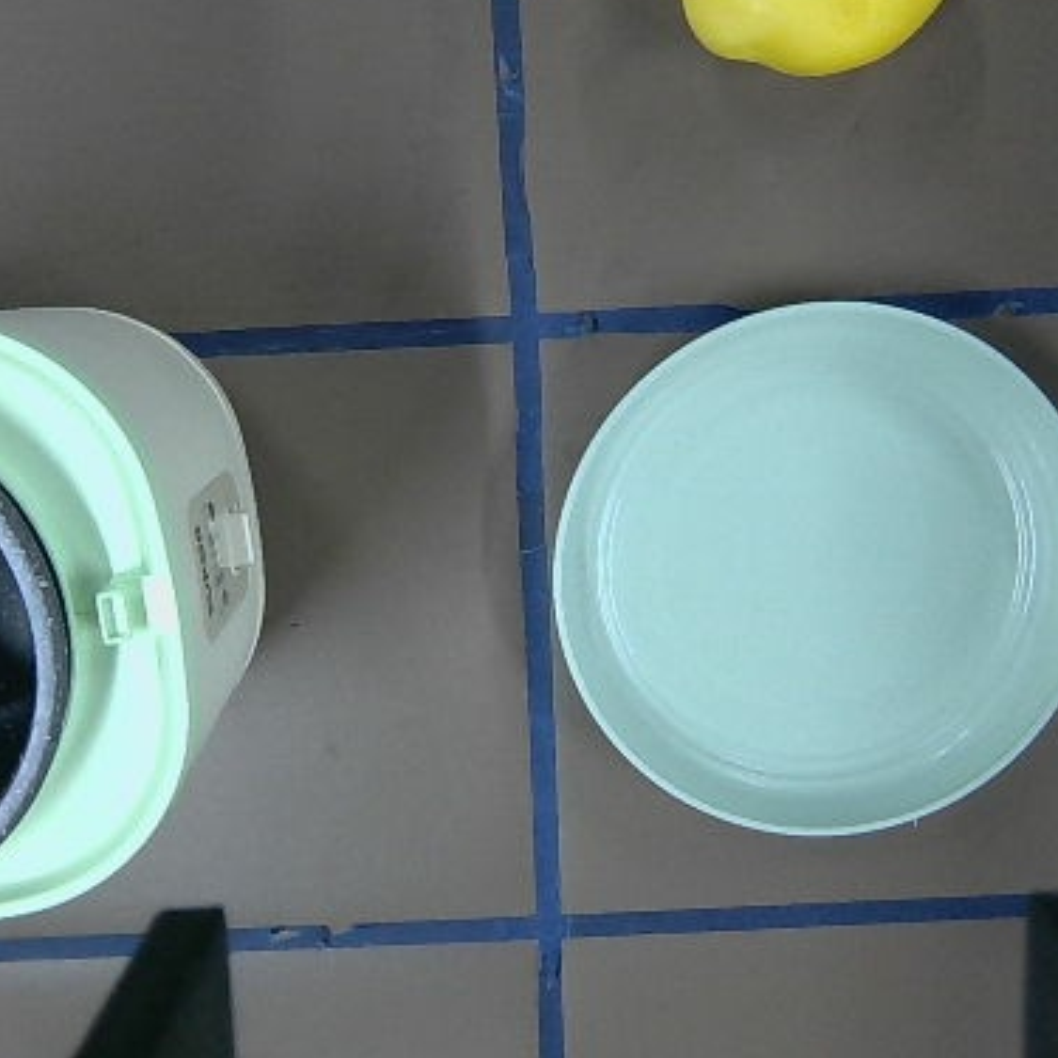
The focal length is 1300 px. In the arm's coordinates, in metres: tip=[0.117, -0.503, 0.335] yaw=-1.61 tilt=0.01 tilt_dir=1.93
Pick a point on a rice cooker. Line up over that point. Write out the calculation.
Rice cooker: pixel (117, 483)
Spot straight below the gripper: (569, 528)
Gap right in the image ≈ -0.118 m
Gap up in the image ≈ 0.036 m
Image right, in the arm's axes = (cos(yaw), sin(yaw)) = (cos(-1.61), sin(-1.61)) = (-0.039, -0.999)
Image up, in the arm's axes = (-sin(yaw), cos(yaw)) = (0.999, -0.039)
Move = gap right × image right + gap up × image up = -0.118 × (-0.039, -0.999) + 0.036 × (0.999, -0.039) = (0.041, 0.116) m
Target = tip + move = (0.117, -0.503) + (0.041, 0.116) = (0.158, -0.387) m
Distance to move = √(0.041² + 0.116²) = 0.123 m
Already lined up (within 0.02 m)? 0.123 ≥ 0.02, so no
